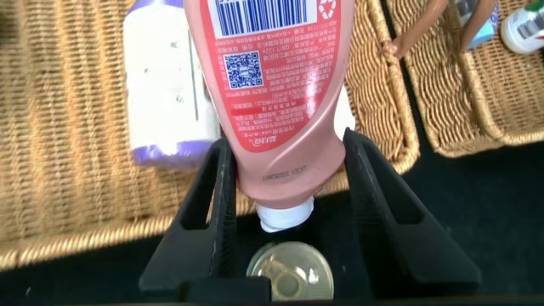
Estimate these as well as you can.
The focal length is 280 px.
Query: So how far away from us is the tin can located at (x=289, y=272) in this picture? In meters, please.
Result: about 0.206 meters
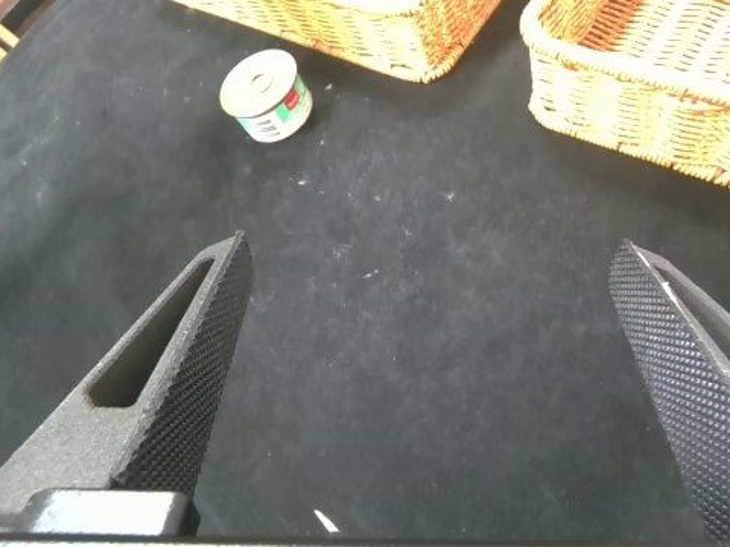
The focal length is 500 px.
Query: So how far away from us is the can located at (x=263, y=93) in this picture? In meters, please.
Result: about 0.383 meters
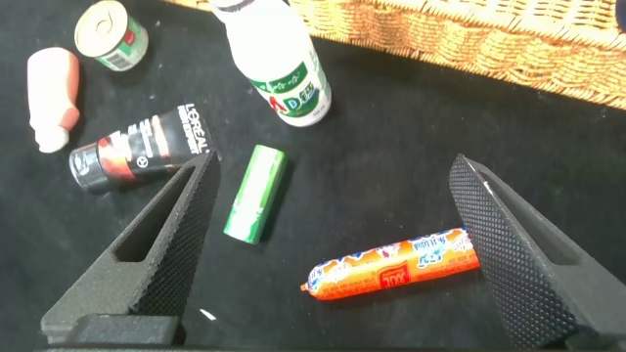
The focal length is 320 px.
Query: So how far away from us is the sausage located at (x=391, y=266) in this picture? In meters, please.
Result: about 0.225 meters
